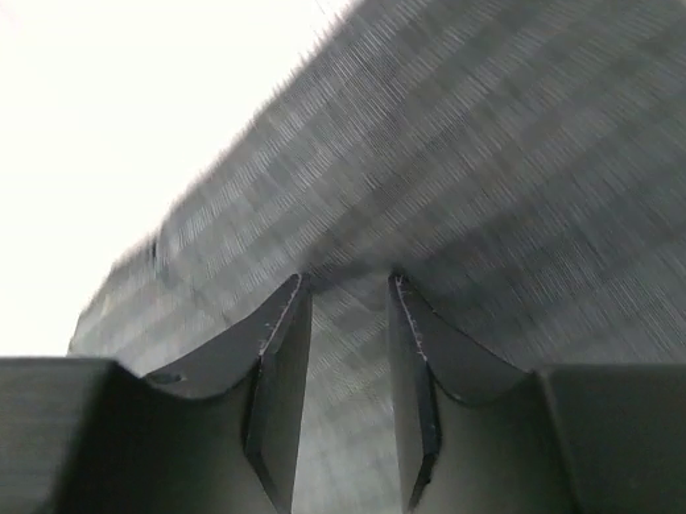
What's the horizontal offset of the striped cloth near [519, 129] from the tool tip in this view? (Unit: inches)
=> 1.7in right
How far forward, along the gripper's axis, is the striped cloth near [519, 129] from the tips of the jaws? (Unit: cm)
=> Approximately 1.7cm
